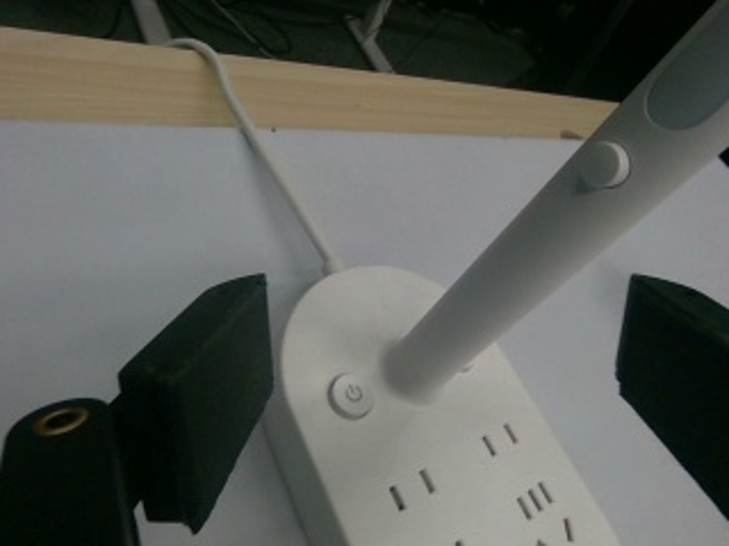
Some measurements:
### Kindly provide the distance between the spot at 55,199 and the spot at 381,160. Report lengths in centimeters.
17.1 centimetres

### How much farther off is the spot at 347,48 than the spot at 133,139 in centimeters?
145.0 centimetres

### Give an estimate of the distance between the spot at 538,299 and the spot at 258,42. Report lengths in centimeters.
160.2 centimetres

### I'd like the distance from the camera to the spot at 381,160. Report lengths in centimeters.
30.6 centimetres

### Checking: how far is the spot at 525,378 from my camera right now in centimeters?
25.2 centimetres

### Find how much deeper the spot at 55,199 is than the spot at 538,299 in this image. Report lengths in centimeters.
7.5 centimetres

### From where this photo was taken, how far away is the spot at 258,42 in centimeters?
152.2 centimetres

